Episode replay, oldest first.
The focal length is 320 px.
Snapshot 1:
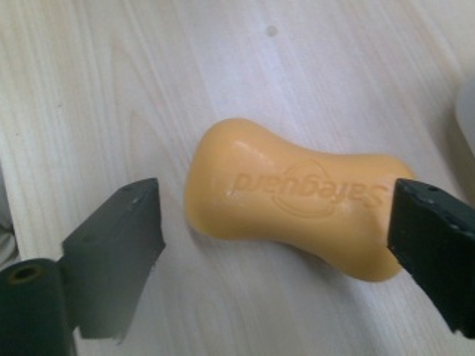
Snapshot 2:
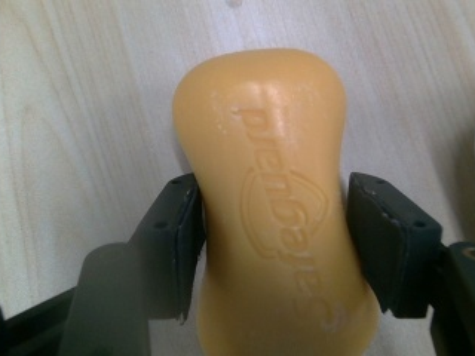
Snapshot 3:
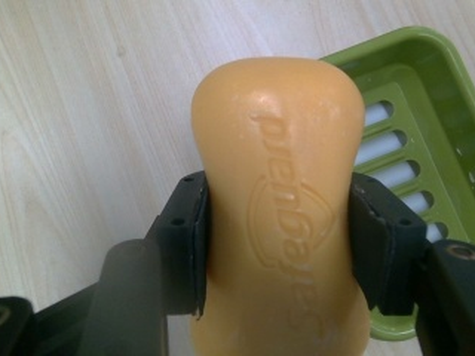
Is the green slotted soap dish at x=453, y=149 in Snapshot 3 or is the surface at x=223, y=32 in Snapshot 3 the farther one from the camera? surface at x=223, y=32 in Snapshot 3
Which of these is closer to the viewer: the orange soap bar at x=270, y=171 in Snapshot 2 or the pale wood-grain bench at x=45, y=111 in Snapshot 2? orange soap bar
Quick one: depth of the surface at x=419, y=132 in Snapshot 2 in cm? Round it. 11
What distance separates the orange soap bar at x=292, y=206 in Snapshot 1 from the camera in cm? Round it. 12
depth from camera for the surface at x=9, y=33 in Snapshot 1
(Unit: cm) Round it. 18
